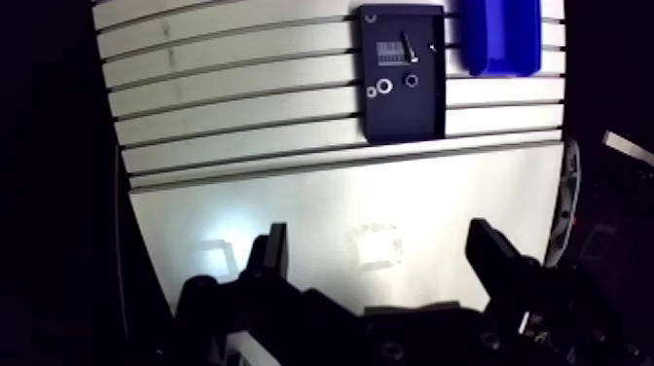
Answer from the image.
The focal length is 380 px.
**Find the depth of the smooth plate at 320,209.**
0.614 m

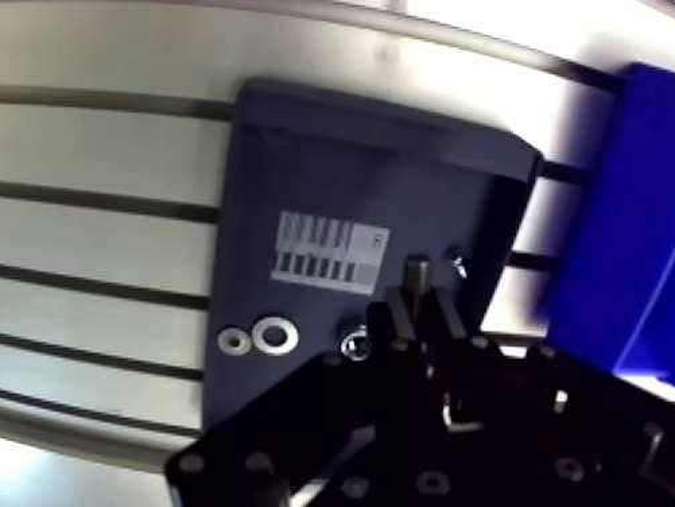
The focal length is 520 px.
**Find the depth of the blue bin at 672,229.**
0.173 m

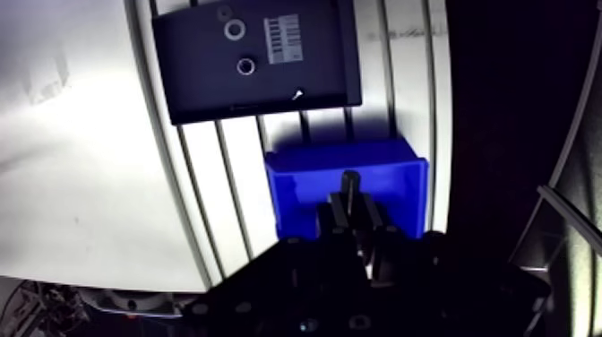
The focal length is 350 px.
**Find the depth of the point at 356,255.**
0.113 m

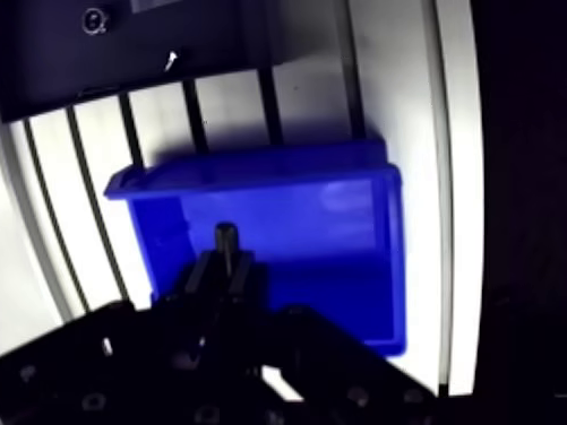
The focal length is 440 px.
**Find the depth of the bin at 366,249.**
0.277 m

